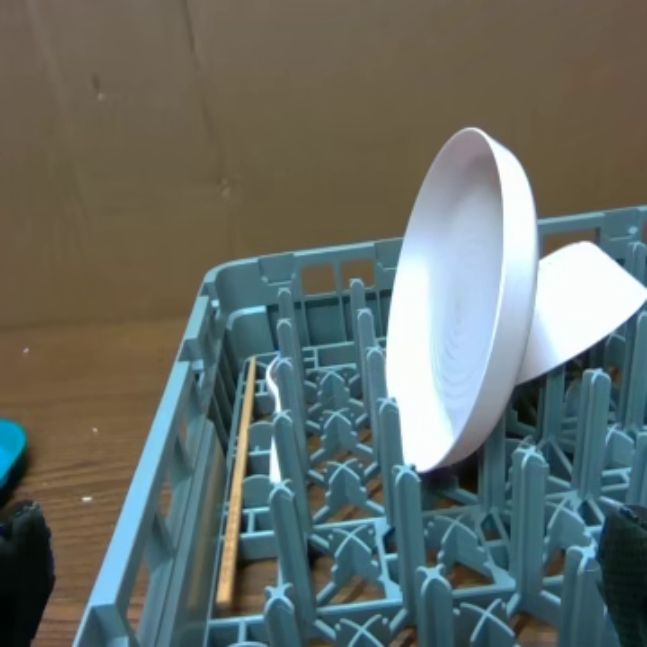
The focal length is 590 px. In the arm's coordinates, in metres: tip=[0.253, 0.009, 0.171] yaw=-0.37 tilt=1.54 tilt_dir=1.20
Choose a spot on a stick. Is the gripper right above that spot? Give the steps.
Stick: at (225, 595)
Going straight down, the gripper lands: below the picture
Gap right in the picture ≈ -0.066 m
Gap up in the picture ≈ 0.114 m
Picture right, in the arm's axes = (cos(yaw), sin(yaw)) = (cos(-0.37), sin(-0.37)) = (0.932, -0.362)
Picture up, in the arm's axes = (-sin(yaw), cos(yaw)) = (0.362, 0.932)
Move = gap right × picture right + gap up × picture up = -0.066 × (0.932, -0.362) + 0.114 × (0.362, 0.932) = (-0.020, 0.130) m
Target = tip + move = (0.253, 0.009) + (-0.020, 0.130) = (0.233, 0.139) m
Length of the move = √((-0.020)² + 0.130²) = 0.132 m
Lined up (within 0.02 m)? 0.132 ≥ 0.02, so no
